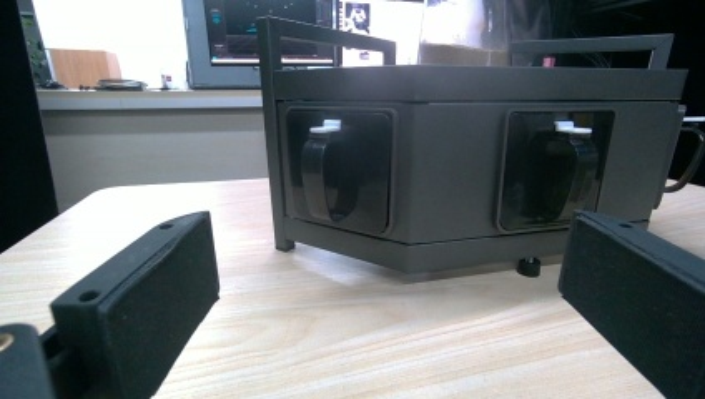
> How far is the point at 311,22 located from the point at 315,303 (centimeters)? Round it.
186 centimeters
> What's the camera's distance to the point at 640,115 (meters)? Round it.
0.25 meters
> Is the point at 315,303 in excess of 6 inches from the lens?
Yes
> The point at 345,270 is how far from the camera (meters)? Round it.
0.26 meters
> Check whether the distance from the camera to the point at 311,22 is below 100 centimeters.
No
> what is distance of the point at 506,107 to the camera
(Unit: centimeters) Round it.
22 centimeters
